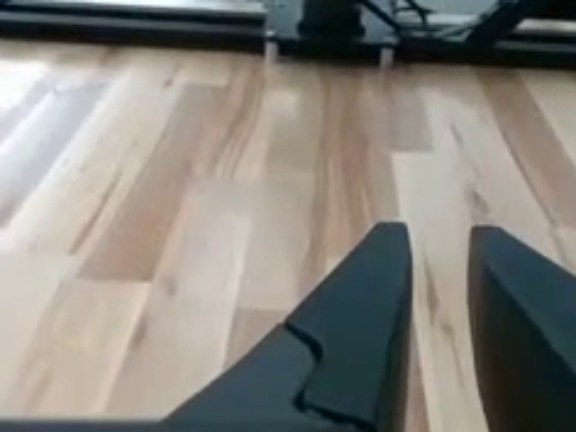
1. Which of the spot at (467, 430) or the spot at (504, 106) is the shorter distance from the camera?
the spot at (467, 430)
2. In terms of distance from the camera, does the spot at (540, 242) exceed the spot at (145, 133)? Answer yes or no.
no
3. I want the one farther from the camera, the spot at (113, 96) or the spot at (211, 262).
the spot at (113, 96)
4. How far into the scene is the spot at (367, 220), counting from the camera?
47.4 cm
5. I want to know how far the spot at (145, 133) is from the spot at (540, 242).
29.2 cm
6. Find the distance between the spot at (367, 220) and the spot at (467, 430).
17.3 cm
